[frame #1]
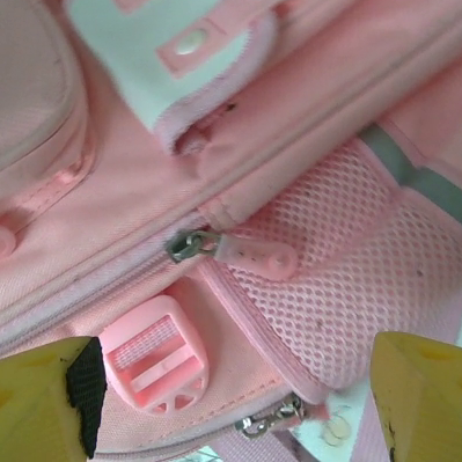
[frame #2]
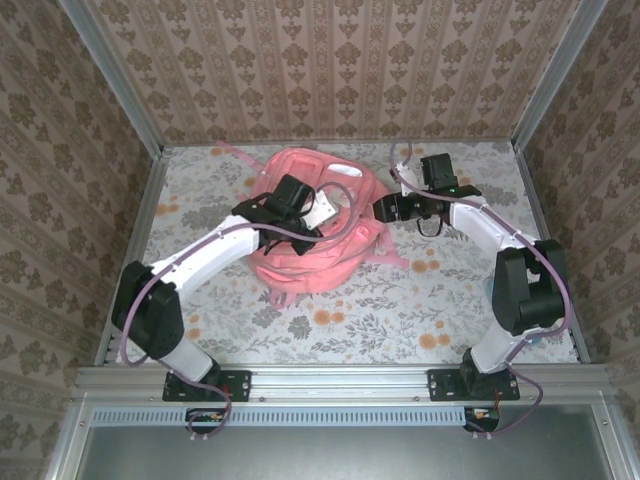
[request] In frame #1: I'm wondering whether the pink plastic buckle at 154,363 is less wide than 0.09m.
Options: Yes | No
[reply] Yes
